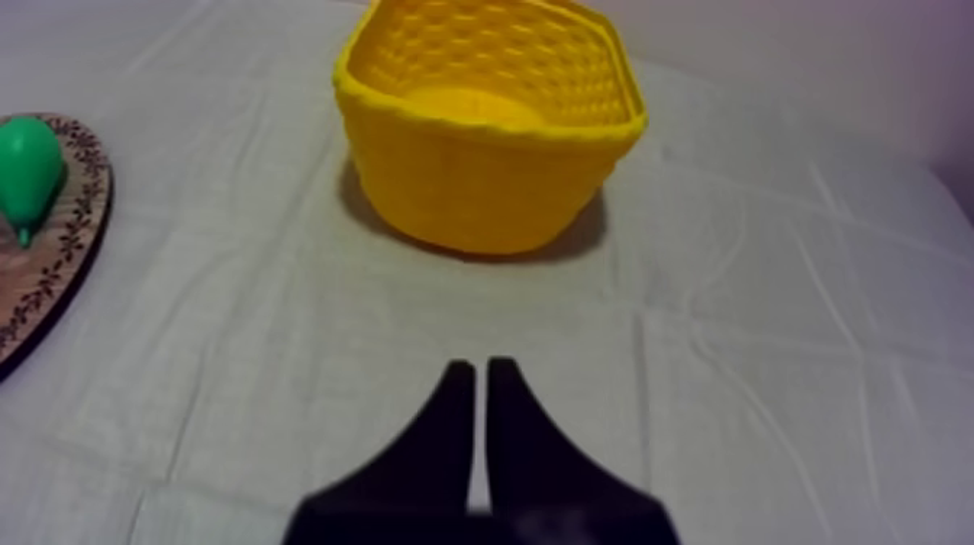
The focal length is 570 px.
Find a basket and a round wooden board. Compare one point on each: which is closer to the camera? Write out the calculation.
Basket: pixel (489, 93), depth ≈ 44.3 cm
Round wooden board: pixel (42, 270), depth ≈ 25.9 cm
Comparison: 25.9 < 44.3
Closer to the camera: round wooden board
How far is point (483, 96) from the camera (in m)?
0.442
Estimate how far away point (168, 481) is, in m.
0.213
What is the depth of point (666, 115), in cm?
49.8
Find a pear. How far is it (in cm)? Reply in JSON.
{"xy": [32, 163], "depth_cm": 26.5}
